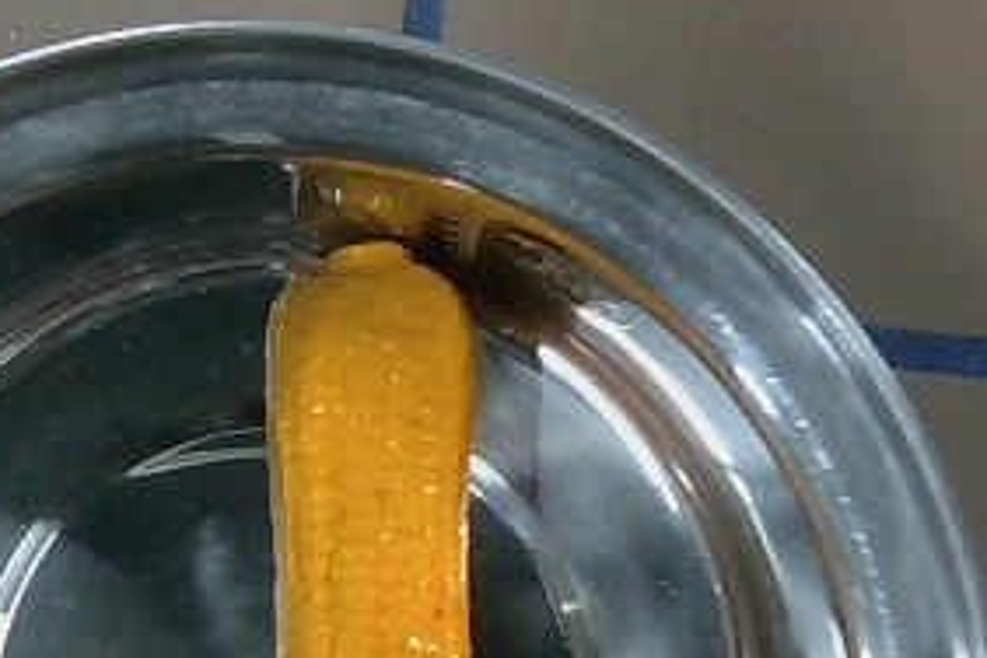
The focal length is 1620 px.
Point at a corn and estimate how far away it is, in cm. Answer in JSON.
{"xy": [369, 327], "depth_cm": 29.4}
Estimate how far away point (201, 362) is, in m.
0.34
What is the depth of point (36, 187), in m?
0.27
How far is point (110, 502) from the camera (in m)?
0.35
